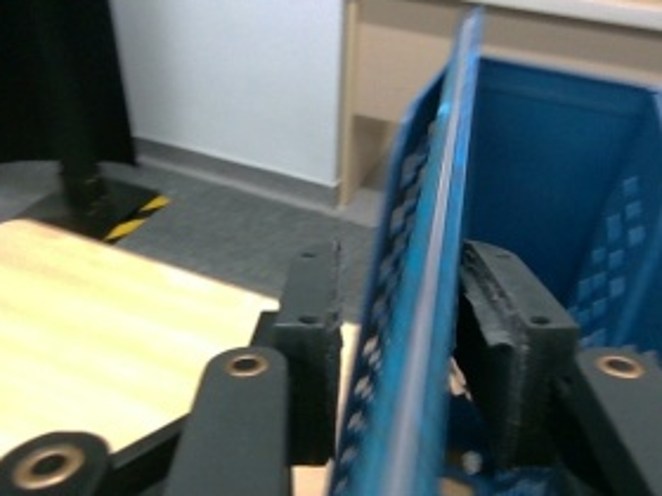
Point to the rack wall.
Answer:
(422,322)

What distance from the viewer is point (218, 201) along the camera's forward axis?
1675 mm

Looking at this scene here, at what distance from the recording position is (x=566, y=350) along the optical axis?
7.0 centimetres

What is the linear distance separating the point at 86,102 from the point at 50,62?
140mm

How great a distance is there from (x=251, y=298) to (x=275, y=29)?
1128mm

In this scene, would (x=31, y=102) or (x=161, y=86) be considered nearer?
(x=31, y=102)

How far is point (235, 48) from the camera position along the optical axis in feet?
4.907

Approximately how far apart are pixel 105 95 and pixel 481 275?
5.027 feet

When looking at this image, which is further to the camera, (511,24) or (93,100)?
(93,100)

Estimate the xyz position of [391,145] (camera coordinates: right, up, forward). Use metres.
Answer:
(0.240, 0.406, 2.020)

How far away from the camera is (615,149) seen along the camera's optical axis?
0.217 m

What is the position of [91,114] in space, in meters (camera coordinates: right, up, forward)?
(-0.670, 0.374, 1.465)

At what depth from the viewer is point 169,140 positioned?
1.812 meters

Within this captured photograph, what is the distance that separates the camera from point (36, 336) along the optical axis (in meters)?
0.444

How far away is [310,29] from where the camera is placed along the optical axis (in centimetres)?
137.2

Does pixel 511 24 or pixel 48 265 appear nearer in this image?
pixel 48 265

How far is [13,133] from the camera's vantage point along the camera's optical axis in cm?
154.9

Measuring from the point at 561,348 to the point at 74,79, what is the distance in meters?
1.575
